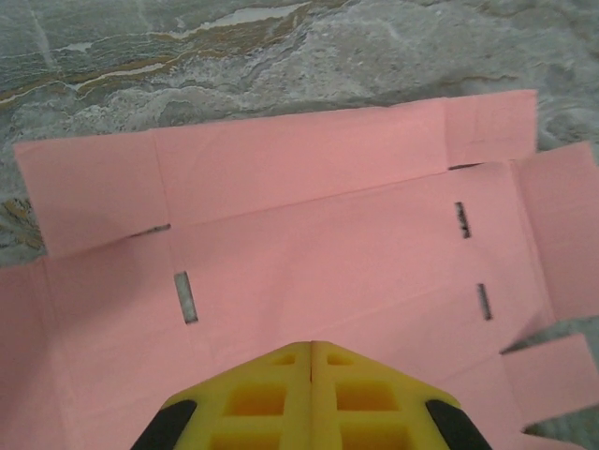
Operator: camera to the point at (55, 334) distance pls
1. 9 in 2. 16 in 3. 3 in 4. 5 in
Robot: 4.
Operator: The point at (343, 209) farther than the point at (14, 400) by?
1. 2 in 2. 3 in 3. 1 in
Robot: 1.
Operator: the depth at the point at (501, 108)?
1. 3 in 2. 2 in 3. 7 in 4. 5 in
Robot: 3.
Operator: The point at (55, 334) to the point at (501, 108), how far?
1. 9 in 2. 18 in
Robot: 1.
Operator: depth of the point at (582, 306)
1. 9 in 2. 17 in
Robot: 1.
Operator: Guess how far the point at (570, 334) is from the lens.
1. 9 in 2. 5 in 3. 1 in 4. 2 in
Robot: 1.
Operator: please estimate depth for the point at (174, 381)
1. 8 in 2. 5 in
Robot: 2.
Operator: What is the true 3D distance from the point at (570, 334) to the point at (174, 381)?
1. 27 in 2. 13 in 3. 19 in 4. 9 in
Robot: 4.
